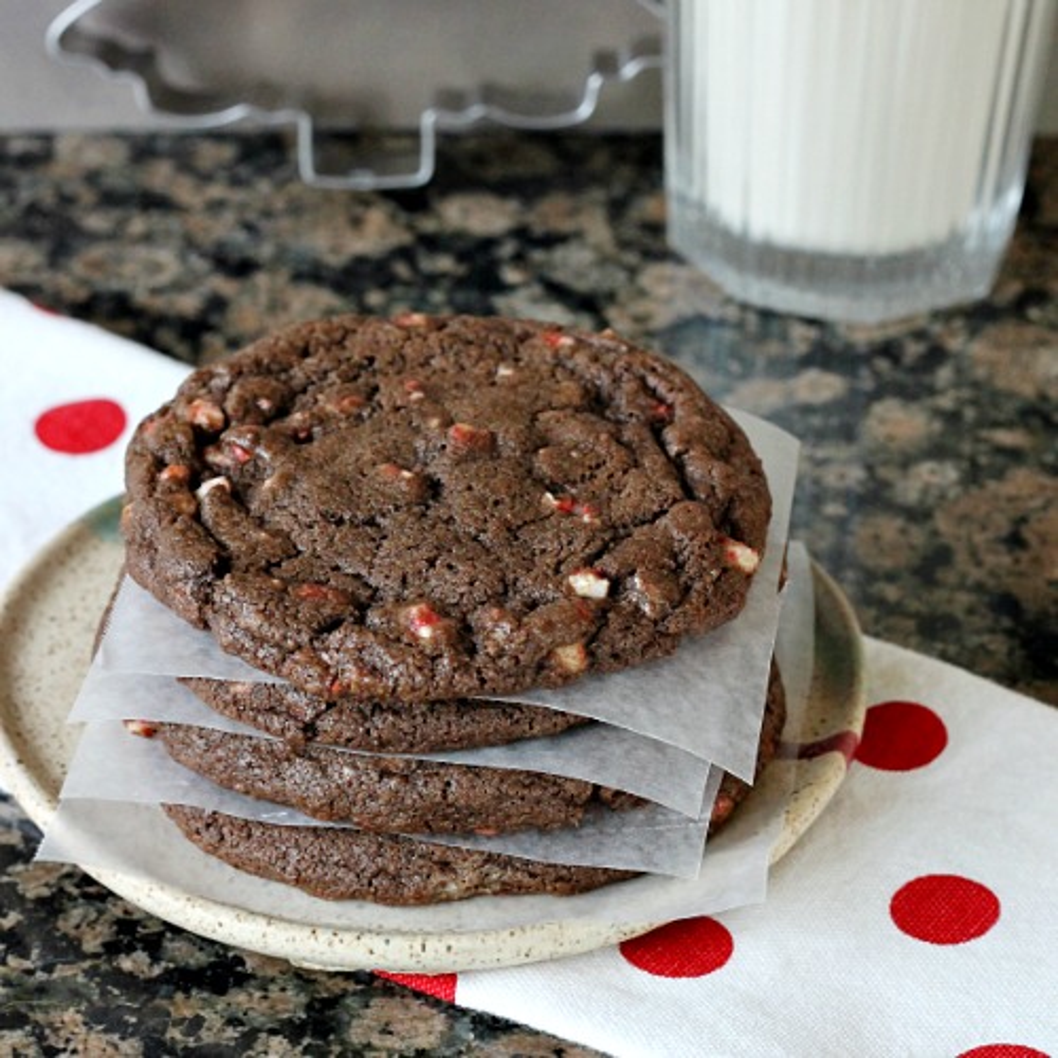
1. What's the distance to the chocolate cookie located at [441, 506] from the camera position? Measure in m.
Depth: 0.459 meters.
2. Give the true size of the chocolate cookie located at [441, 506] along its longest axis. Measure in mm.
I make the chocolate cookie located at [441, 506] about 103 millimeters.
